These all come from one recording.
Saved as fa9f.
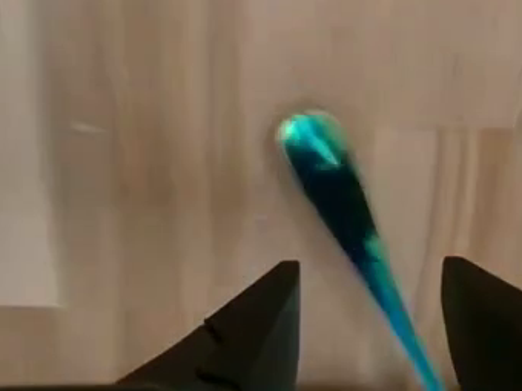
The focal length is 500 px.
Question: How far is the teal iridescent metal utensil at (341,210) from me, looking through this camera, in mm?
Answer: approximately 131 mm

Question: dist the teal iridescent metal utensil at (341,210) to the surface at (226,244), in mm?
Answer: approximately 33 mm

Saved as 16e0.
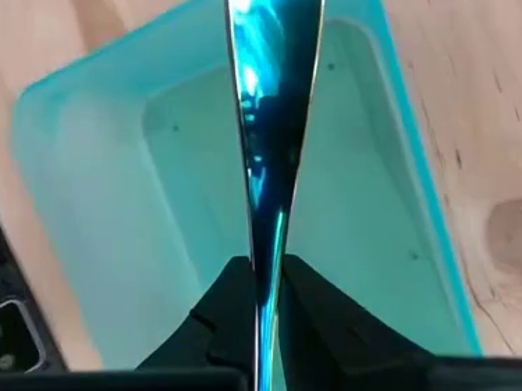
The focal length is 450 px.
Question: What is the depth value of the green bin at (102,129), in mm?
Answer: approximately 208 mm

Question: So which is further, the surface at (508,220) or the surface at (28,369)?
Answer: the surface at (28,369)

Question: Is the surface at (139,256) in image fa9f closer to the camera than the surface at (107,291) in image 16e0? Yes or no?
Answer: yes

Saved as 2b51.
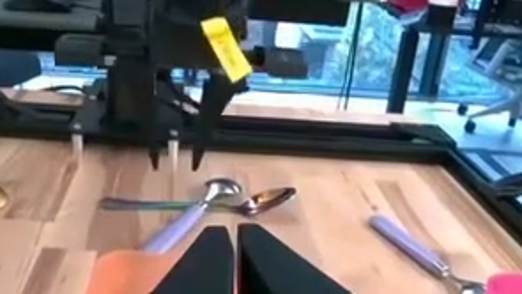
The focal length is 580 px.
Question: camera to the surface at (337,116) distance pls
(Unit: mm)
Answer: approximately 778 mm

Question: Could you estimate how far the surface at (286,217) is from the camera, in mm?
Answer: approximately 531 mm

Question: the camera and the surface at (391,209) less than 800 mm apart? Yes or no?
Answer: yes

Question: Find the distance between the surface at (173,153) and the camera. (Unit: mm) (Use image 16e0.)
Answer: approximately 204 mm

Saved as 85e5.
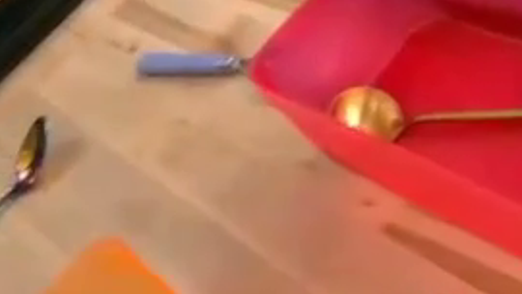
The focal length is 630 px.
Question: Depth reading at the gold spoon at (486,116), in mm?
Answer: approximately 305 mm

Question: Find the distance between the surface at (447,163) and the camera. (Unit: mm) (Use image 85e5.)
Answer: approximately 306 mm

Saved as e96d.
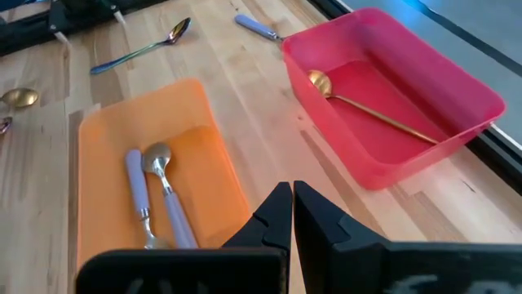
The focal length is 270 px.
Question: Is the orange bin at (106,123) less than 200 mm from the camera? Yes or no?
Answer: no

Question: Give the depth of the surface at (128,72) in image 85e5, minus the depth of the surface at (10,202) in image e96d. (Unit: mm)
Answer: 199 mm

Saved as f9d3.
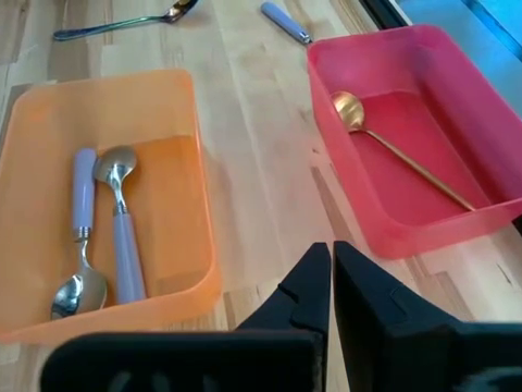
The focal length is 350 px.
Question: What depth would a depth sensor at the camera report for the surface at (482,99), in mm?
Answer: approximately 258 mm

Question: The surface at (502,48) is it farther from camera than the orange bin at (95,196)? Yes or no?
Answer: yes

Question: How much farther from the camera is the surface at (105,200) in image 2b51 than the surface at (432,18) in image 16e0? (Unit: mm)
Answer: 354 mm

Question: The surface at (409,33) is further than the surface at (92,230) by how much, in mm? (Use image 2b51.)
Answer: approximately 2112 mm

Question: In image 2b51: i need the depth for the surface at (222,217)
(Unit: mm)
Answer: approximately 515 mm

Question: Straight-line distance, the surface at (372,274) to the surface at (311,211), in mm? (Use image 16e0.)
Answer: approximately 35 mm

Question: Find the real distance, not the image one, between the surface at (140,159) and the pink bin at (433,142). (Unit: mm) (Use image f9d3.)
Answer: approximately 262 mm

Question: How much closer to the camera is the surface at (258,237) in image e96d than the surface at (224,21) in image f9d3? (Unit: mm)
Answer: 369 mm

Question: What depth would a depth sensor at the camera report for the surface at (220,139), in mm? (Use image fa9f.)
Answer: approximately 131 mm

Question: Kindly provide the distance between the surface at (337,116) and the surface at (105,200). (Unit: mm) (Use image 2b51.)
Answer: approximately 368 mm

